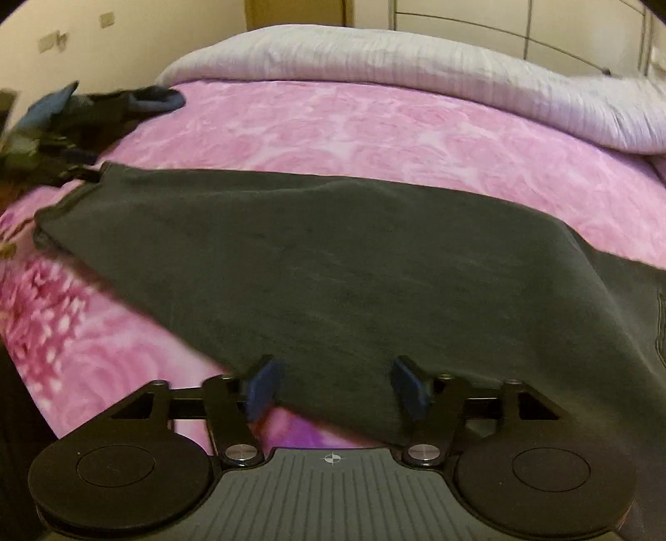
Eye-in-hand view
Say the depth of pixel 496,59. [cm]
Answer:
About 49.0 cm.
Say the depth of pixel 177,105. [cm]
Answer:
About 55.7 cm.
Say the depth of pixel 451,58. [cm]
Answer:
About 50.3 cm.
